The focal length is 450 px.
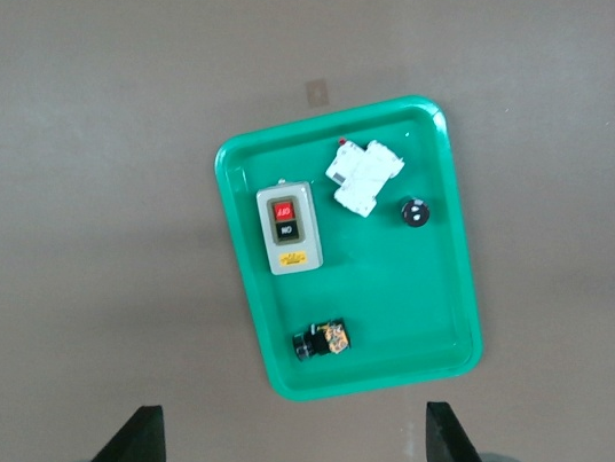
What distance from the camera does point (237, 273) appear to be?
0.56 meters

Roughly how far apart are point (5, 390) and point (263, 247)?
0.43 meters

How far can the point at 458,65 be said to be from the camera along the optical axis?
0.49 m

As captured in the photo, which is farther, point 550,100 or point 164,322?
point 164,322

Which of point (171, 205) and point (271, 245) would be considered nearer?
point (271, 245)

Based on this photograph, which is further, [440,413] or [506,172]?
[506,172]

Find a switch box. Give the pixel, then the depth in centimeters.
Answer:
(290, 228), 48.8 centimeters

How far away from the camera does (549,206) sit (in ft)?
1.65

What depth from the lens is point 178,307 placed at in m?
0.57

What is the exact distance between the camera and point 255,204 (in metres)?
0.54

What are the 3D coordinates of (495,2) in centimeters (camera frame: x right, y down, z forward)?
(20.2, -24.5, 47.4)

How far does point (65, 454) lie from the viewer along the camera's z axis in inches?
24.96

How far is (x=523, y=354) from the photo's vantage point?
0.54 meters

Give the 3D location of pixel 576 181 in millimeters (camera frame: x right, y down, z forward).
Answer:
(308, -57, 495)

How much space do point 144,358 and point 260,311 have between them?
18.4 cm

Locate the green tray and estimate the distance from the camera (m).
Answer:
(458, 250), 0.495 m

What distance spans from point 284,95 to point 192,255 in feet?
0.73

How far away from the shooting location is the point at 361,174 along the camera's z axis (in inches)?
19.11

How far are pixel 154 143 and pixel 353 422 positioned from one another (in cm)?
43.4
